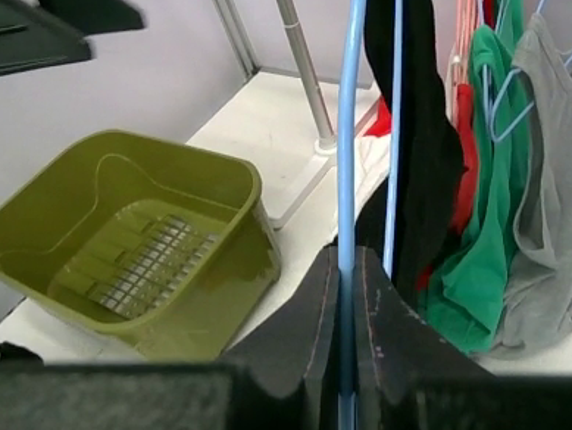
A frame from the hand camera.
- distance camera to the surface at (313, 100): 0.887 meters
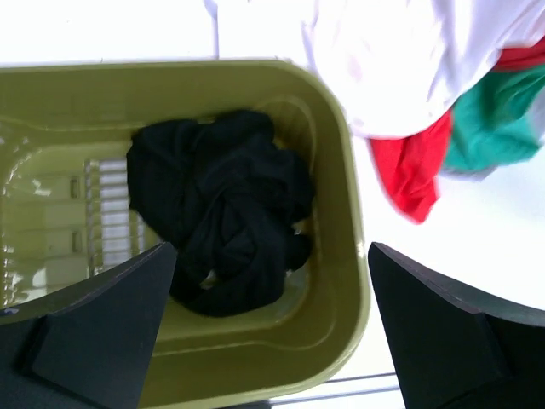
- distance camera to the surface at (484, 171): 0.480 meters
